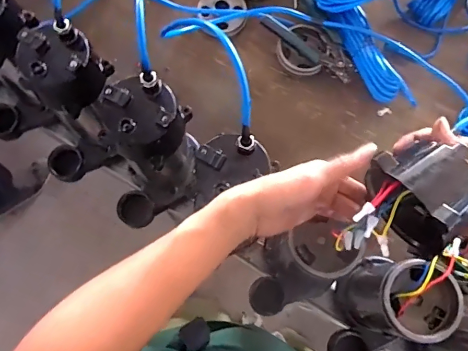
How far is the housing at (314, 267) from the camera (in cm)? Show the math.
Edges: (248, 291), (366, 242)
True span: about 17.1 cm
Span in the image = sqrt((366 - 248)^2 + (291 - 242)^2) = 128 px
Focal length: about 420 px
Distance = focal length * true span / span in the image = 420 * 17.1 / 128 = 56.1 cm
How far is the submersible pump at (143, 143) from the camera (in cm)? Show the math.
Edges: (113, 83), (147, 225)
True span: about 19.5 cm
Span in the image = sqrt((147 - 113)^2 + (225 - 83)^2) = 146 px
Distance = focal length * true span / span in the image = 420 * 19.5 / 146 = 56.1 cm
